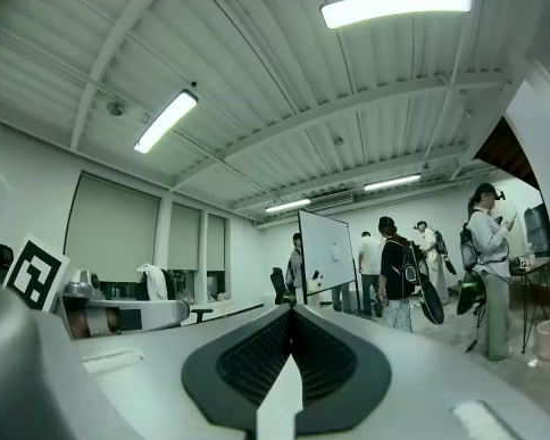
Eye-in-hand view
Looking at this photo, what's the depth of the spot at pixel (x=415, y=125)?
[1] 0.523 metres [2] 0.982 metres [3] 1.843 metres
3
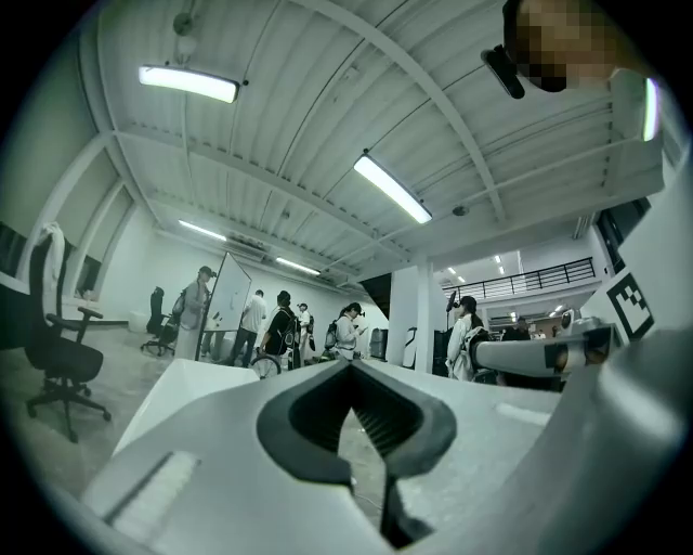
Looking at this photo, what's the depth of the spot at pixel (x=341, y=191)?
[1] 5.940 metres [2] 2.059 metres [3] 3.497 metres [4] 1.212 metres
2
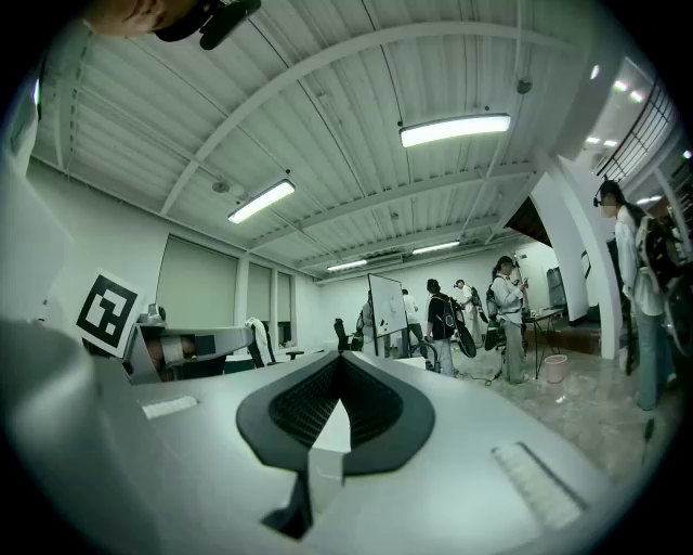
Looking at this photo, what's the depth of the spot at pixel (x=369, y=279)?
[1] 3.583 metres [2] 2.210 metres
2
